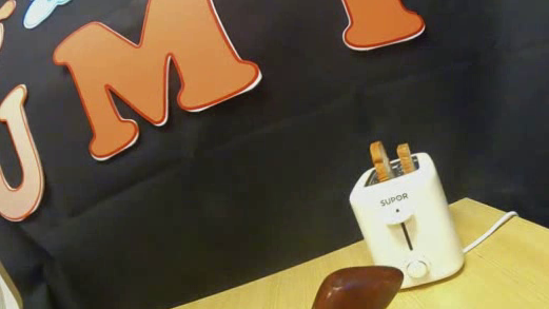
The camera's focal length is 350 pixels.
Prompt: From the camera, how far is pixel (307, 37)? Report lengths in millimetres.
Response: 686 millimetres

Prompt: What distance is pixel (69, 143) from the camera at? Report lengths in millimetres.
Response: 740 millimetres

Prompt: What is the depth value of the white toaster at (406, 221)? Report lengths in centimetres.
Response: 43.0 centimetres

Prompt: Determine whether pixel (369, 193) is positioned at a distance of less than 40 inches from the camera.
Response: yes

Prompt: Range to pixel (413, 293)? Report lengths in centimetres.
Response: 43.3 centimetres

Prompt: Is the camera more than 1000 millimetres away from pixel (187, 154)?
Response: no

